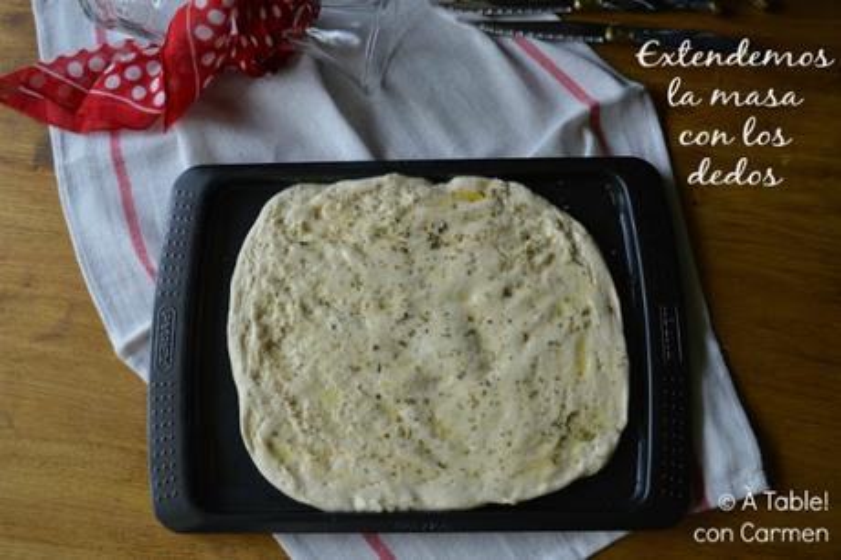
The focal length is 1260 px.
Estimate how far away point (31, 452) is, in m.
0.97
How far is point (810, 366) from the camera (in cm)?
96.0
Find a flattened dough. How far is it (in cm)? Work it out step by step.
Pixel: (423, 344)
Endpoints: (229, 326), (624, 366)
Apparent size = sqrt((624 - 229)**2 + (366 - 326)**2) = 397 px
True size ~ 29.7 cm
Depth = focal length * true size / apparent size = 1260 * 29.7 / 397 = 94.3 cm
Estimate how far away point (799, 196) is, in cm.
101.3
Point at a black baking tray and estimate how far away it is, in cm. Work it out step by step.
Pixel: (211, 403)
Endpoints: (152, 366), (682, 344)
Apparent size = sqrt((682 - 152)**2 + (366 - 344)**2) = 530 px
True size ~ 40.2 cm
Depth = focal length * true size / apparent size = 1260 * 40.2 / 530 = 95.6 cm
